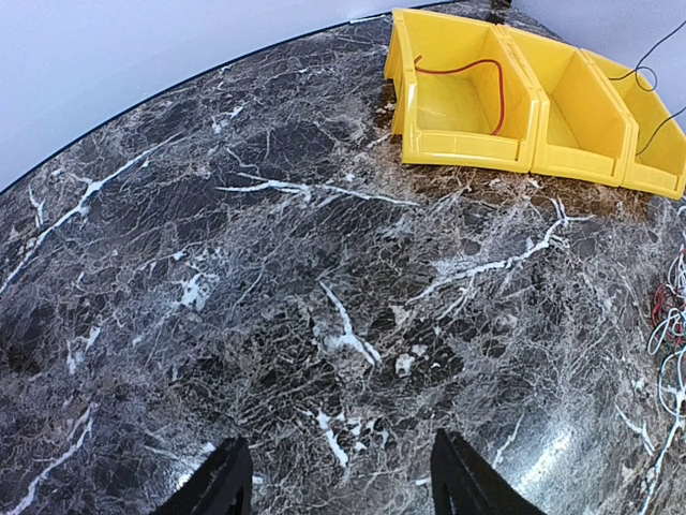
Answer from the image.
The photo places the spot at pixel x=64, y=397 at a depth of 214 mm.
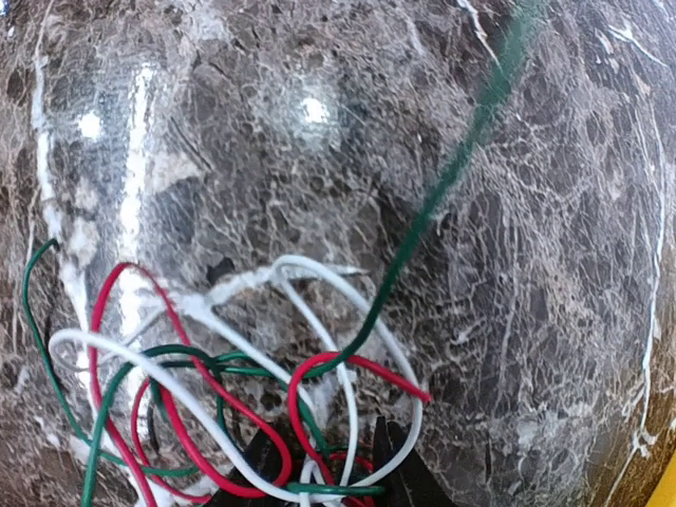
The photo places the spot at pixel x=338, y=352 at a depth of 100 mm.
